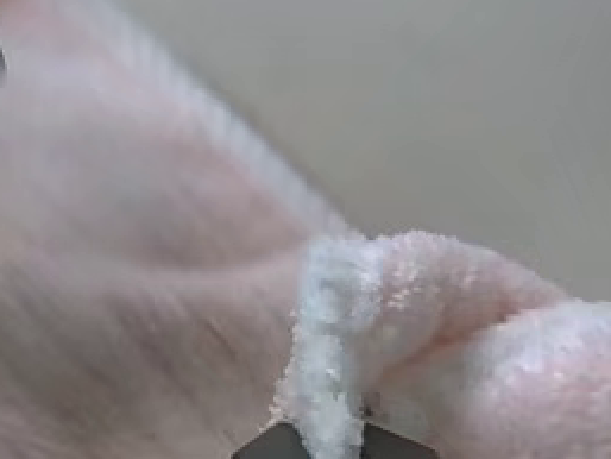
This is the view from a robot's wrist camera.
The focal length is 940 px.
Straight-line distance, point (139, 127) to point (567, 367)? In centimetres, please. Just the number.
15.5
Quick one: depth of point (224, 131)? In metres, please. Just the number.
0.237
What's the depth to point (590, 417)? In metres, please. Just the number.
0.101
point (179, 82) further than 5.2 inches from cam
Yep.
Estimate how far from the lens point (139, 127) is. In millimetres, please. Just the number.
236
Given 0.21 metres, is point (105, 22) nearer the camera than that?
Nope.
